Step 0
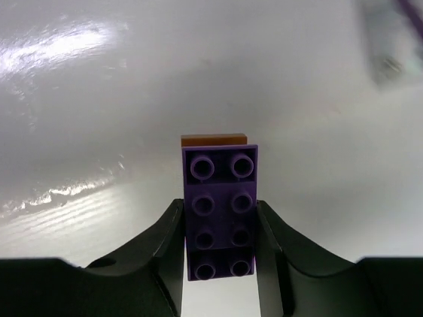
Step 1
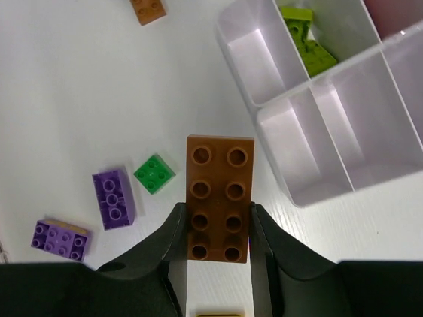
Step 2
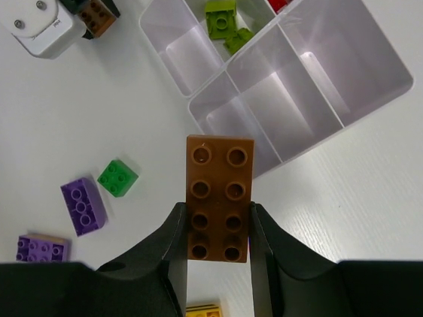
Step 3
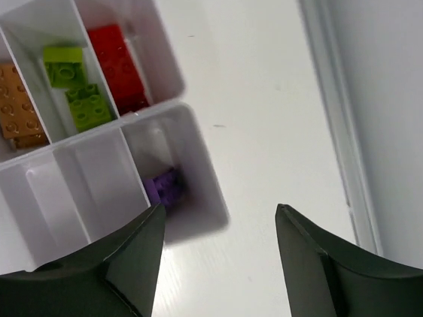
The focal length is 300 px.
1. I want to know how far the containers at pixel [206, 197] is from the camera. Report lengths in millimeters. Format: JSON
{"value_mm": 247}
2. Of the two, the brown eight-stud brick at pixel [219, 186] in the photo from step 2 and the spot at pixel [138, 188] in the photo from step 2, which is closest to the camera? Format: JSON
{"value": "brown eight-stud brick at pixel [219, 186] in the photo from step 2"}
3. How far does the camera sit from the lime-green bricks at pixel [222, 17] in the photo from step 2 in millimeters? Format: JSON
{"value_mm": 310}
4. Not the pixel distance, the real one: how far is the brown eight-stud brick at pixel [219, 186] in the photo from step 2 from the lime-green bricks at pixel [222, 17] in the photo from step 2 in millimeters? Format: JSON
{"value_mm": 237}
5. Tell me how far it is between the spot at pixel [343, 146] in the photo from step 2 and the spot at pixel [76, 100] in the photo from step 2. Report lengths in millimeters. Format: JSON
{"value_mm": 322}
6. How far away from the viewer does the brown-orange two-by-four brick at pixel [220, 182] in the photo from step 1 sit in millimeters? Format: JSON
{"value_mm": 135}
